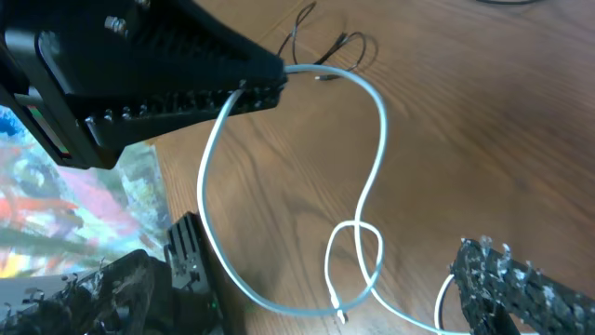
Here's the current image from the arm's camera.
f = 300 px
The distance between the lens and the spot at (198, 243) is fifty-one centimetres.
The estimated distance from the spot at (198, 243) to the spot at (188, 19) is forty-five centimetres.
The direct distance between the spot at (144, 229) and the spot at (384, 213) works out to ninety centimetres.
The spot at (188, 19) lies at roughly twelve centimetres from the camera.
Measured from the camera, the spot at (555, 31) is thirty-nine centimetres away.
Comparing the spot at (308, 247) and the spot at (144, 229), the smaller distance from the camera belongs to the spot at (308, 247).
